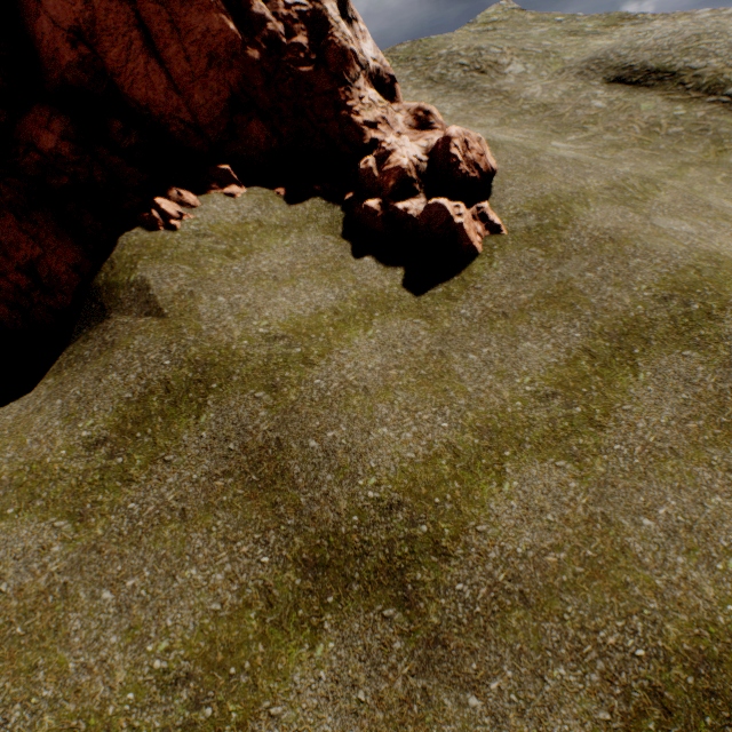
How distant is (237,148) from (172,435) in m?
7.24

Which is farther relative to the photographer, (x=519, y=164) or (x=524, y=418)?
(x=519, y=164)

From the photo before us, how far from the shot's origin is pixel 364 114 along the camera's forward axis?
8.68m

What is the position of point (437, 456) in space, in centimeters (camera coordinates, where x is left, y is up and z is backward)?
(-100, -128, -514)

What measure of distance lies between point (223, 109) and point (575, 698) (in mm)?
11915

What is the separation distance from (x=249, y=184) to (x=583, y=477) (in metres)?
9.20

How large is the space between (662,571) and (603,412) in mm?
2099

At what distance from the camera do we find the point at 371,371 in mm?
5859

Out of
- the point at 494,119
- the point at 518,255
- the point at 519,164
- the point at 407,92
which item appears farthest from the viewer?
the point at 407,92

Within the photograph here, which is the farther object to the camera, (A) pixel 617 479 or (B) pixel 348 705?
(A) pixel 617 479

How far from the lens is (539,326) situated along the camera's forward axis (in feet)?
21.3

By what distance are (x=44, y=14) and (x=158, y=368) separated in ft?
23.0

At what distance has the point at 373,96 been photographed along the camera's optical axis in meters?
8.96

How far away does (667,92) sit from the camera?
20297 mm

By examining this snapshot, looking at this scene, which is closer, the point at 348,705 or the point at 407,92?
the point at 348,705

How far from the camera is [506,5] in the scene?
1863 inches

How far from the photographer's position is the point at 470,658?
4.07 m

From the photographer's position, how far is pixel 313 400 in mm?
5469

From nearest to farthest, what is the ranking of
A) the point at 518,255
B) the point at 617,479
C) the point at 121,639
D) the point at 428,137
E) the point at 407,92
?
the point at 121,639 < the point at 617,479 < the point at 518,255 < the point at 428,137 < the point at 407,92

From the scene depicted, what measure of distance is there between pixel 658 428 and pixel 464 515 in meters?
3.21

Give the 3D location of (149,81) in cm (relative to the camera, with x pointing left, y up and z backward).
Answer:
(445, 583, -751)

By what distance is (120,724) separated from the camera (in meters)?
3.87

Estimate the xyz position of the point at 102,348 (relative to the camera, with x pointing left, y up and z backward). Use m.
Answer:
(4.54, 0.31, -6.30)
